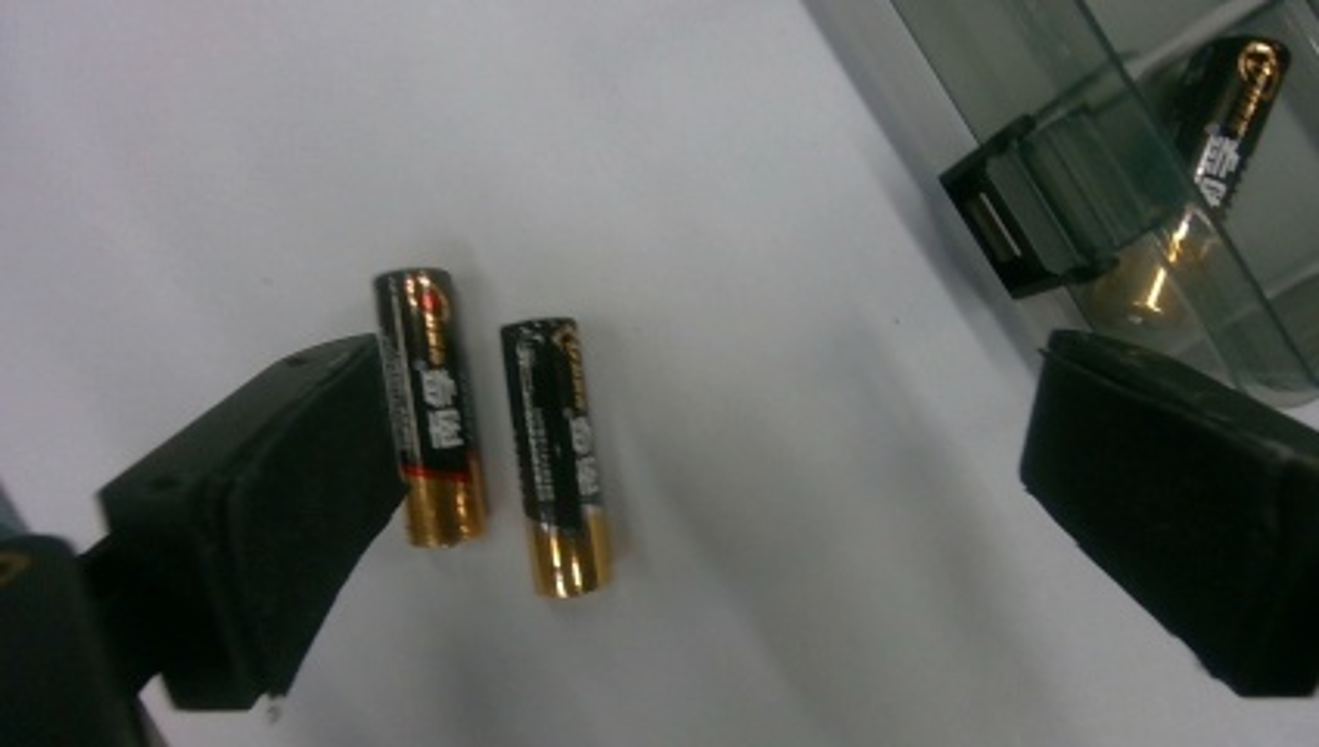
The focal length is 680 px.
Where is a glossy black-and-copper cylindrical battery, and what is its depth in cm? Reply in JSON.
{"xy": [427, 387], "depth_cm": 11.8}
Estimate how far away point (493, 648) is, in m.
0.130
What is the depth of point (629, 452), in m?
0.129
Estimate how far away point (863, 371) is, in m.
0.128
